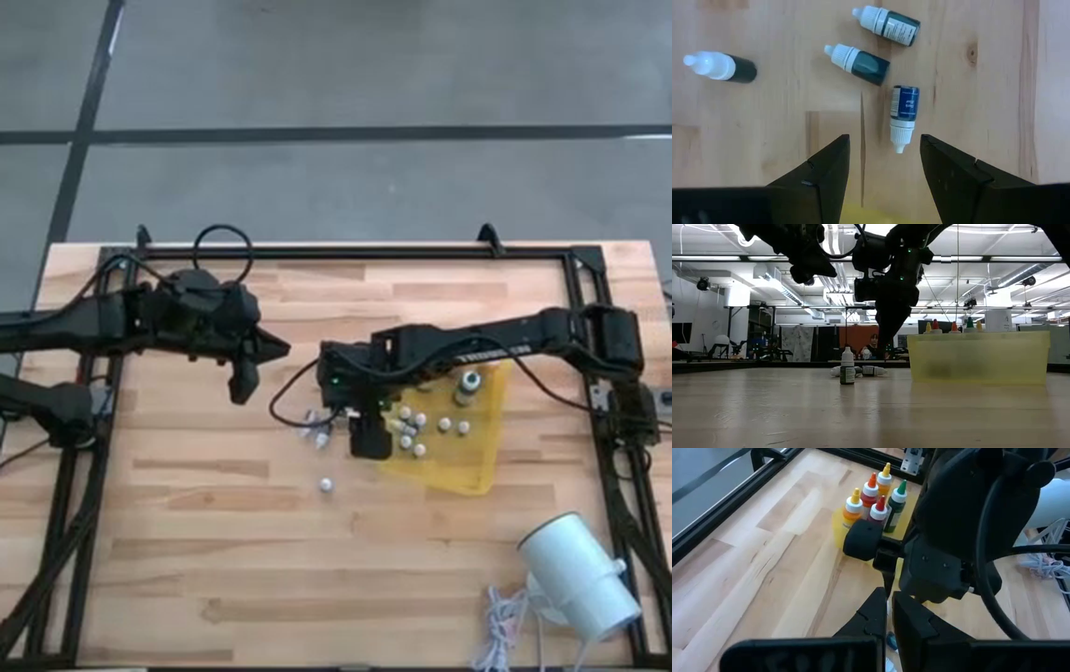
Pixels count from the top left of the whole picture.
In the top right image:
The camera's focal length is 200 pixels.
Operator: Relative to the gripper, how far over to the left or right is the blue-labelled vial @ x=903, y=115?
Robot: right by 1.2 cm
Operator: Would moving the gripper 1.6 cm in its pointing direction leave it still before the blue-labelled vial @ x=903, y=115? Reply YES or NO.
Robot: YES
